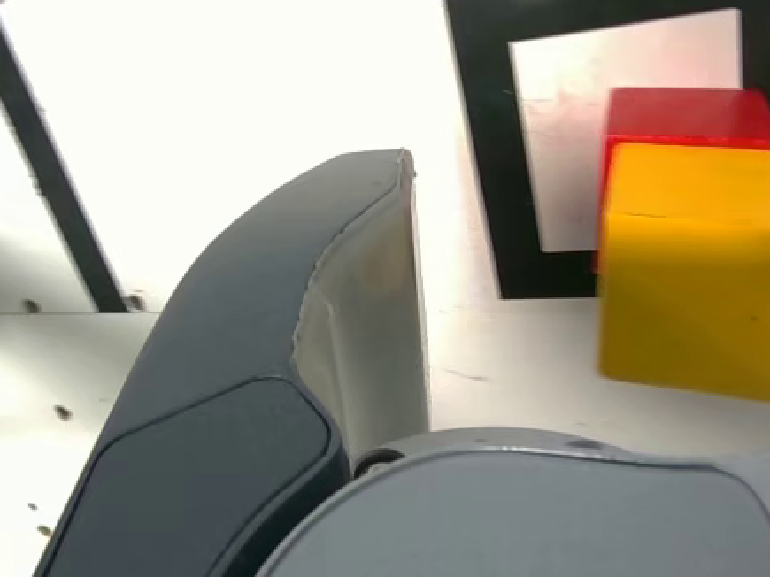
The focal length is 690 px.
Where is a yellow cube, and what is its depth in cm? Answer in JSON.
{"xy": [712, 262], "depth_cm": 13.1}
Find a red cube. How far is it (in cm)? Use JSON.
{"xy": [691, 119], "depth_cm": 17.2}
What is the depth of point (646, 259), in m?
0.13
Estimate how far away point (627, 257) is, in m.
0.14
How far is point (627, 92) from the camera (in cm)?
19.6
